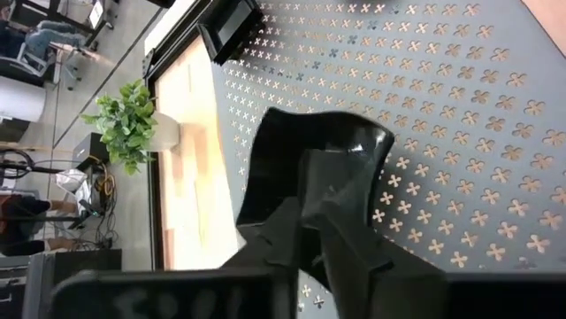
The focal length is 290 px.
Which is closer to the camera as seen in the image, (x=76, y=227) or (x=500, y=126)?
(x=500, y=126)

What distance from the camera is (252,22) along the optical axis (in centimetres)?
25.7

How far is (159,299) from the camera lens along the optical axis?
3.6 centimetres

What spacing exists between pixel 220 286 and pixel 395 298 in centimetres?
3.1

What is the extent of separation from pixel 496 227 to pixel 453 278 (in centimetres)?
12.1

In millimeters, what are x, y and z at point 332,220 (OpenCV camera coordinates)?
(14, 17, 86)

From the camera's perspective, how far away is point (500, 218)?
0.13 metres

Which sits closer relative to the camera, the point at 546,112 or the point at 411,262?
the point at 411,262

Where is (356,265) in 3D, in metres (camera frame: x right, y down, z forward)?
(0.016, 0.023, 0.065)

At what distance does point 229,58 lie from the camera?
0.28m

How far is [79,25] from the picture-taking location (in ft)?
11.94

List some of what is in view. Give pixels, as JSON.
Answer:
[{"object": "big black plate", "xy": [276, 159]}]

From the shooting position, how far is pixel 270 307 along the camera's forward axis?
0.122 feet

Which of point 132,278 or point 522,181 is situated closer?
point 132,278

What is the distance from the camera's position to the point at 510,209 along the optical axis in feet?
0.42

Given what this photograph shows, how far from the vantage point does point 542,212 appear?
121 millimetres
